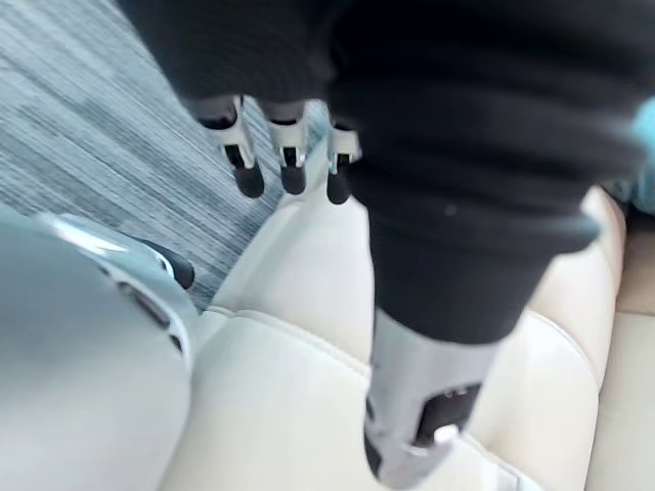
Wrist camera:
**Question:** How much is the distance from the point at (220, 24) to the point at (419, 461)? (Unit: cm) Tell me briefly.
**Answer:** I'd say 11.1 centimeters.

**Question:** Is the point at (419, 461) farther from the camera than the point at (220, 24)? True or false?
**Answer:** True.

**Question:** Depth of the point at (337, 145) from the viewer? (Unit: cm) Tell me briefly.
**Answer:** It's 15.1 centimeters away.

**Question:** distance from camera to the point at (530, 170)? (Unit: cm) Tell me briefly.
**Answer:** It's 4.7 centimeters away.

